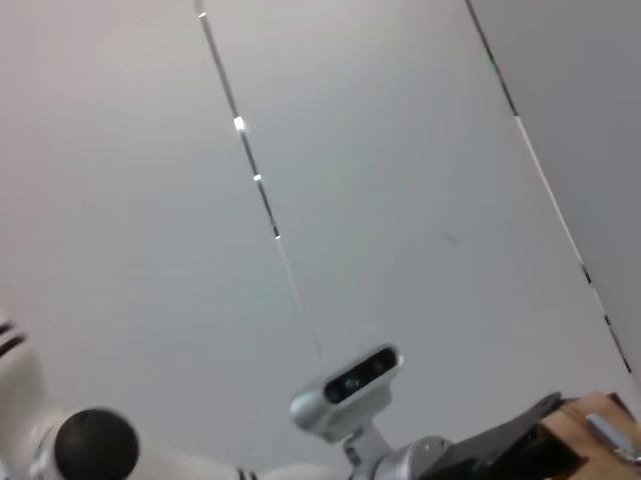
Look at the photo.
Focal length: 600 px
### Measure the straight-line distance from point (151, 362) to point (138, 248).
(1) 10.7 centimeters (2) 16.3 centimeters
2

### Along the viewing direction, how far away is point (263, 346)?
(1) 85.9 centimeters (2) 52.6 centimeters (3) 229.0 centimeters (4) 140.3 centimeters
1

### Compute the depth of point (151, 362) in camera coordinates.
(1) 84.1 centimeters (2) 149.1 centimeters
1

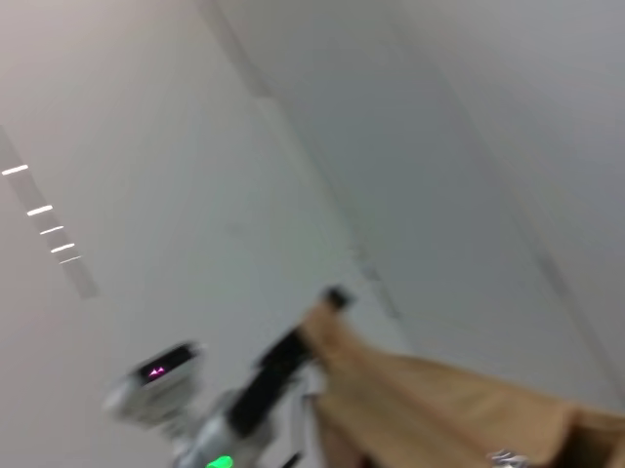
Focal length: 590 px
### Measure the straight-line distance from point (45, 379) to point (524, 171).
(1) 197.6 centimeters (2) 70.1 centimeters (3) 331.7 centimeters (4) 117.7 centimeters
2

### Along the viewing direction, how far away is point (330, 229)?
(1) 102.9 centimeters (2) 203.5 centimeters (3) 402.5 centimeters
1

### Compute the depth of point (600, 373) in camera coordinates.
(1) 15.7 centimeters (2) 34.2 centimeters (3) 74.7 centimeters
3

